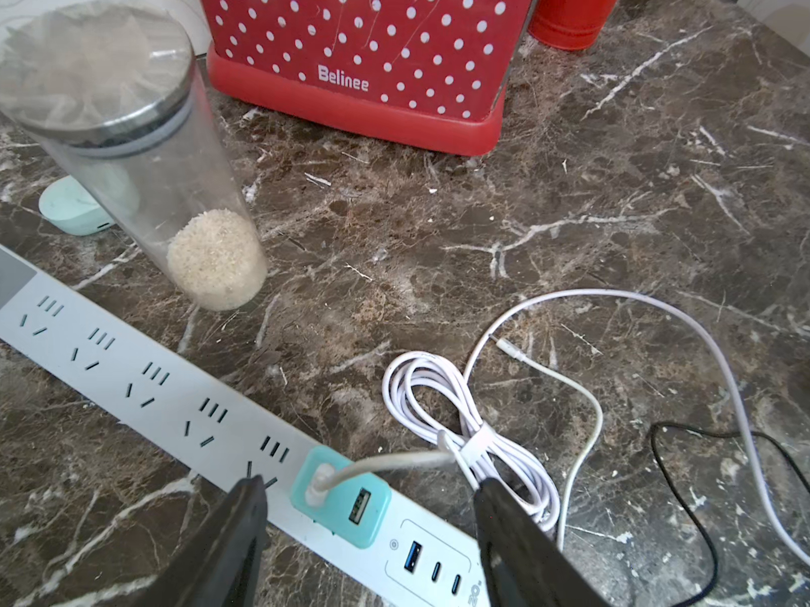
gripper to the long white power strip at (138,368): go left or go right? Left.
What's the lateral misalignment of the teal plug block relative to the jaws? 1.0 cm to the left.
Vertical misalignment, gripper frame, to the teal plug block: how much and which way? 4.9 cm down.
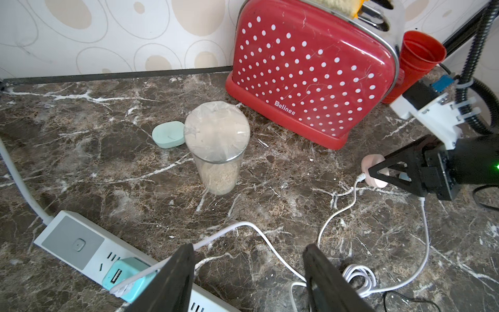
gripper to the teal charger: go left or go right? Left.
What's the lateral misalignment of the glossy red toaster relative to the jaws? 9.8 cm to the right.
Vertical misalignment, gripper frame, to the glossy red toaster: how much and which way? 6.2 cm up.
